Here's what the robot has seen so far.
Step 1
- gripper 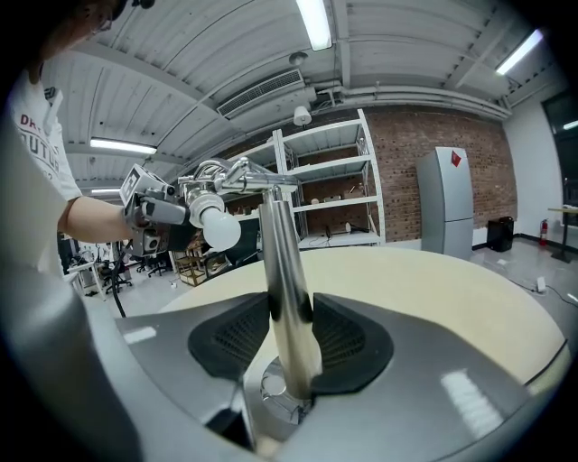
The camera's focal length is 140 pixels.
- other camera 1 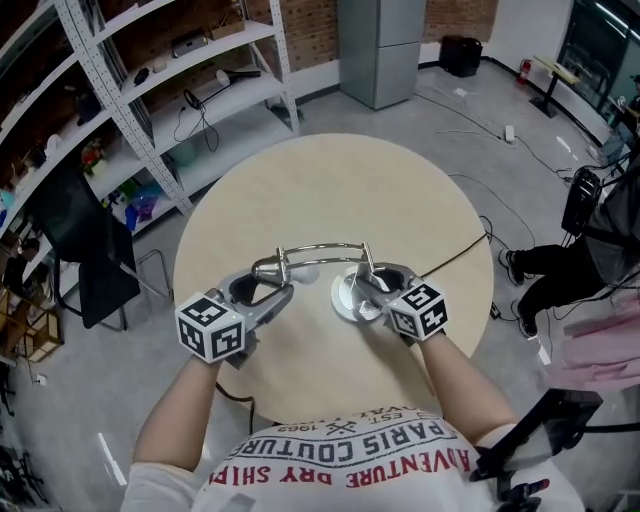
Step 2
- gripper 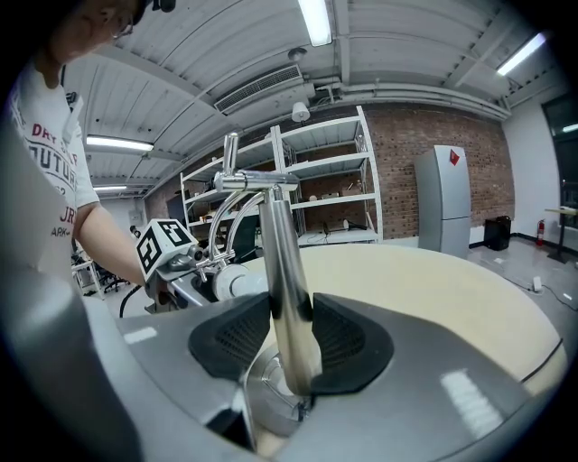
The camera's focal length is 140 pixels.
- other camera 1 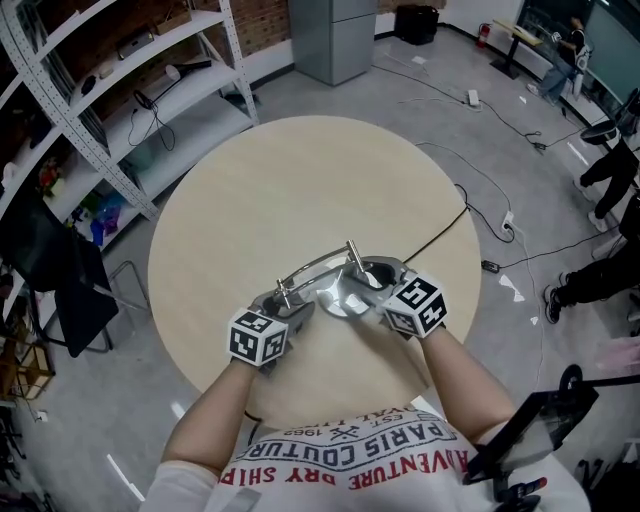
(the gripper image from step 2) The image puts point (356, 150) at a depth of 1.57m.
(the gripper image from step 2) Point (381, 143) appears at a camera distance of 1.46m.
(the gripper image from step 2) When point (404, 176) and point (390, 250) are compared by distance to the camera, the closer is point (390, 250).
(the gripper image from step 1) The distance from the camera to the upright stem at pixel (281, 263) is 0.08m.
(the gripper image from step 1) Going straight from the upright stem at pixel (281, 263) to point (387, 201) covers 2.01m.
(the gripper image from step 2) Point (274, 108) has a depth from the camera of 1.51m.
